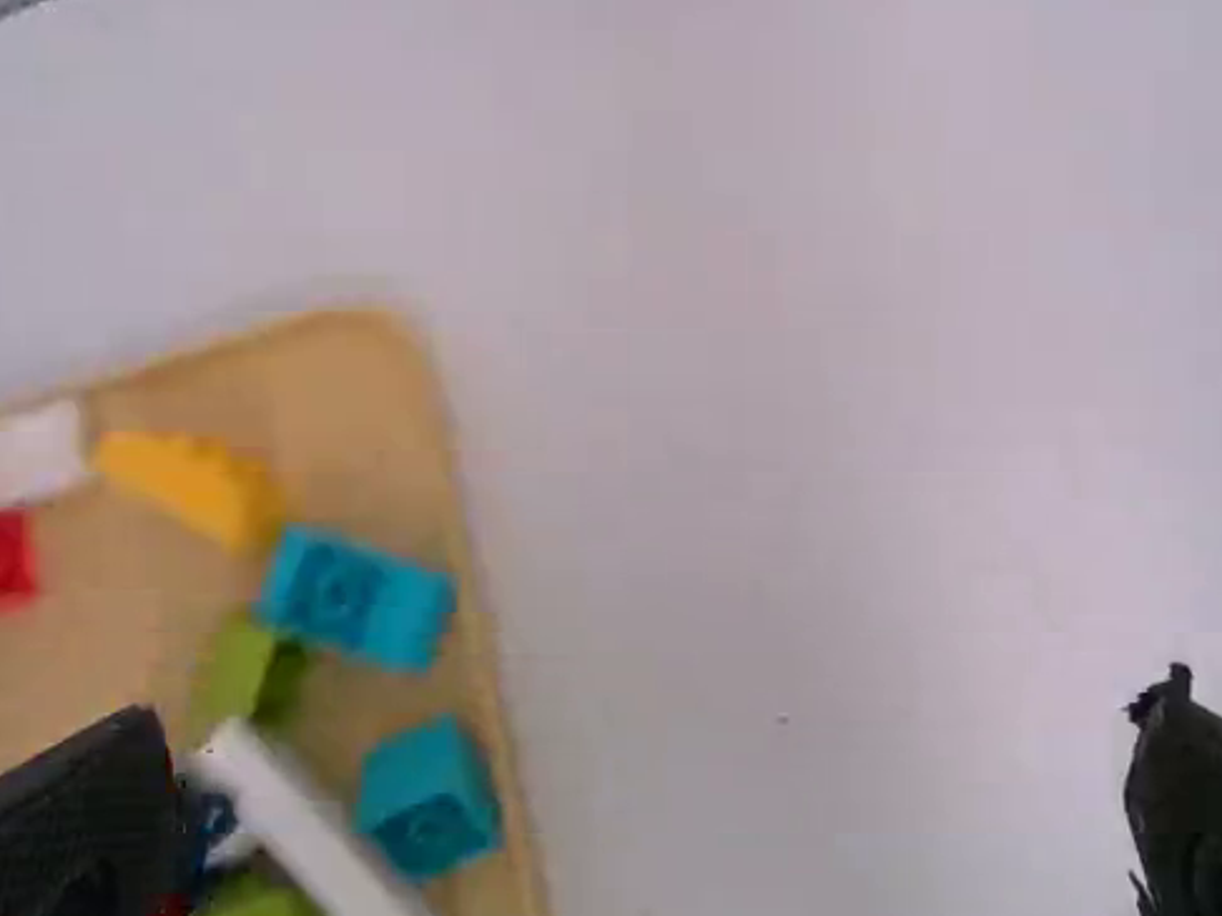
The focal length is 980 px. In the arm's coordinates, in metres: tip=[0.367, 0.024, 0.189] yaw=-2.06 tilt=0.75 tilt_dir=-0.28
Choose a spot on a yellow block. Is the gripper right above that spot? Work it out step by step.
Yellow block: pixel (196, 488)
Going straight down, the gripper lands at: (791, 700)
Offset right in the image ~ -0.184 m
Offset up in the image ~ 0.066 m
Image right, in the arm's axes = (cos(yaw), sin(yaw)) = (cos(-2.06), sin(-2.06)) = (-0.470, -0.883)
Image up, in the arm's axes = (-sin(yaw), cos(yaw)) = (0.883, -0.470)
Move = offset right * image right + offset up * image up = -0.184 * (-0.470, -0.883) + 0.066 * (0.883, -0.470) = (0.145, 0.131) m
New position = tip + move = (0.367, 0.024) + (0.145, 0.131) = (0.512, 0.155) m
Length of the move = sqrt(0.145**2 + 0.131**2) = 0.195 m
Lined up (within 0.02 m)? 0.195 >= 0.02, so no
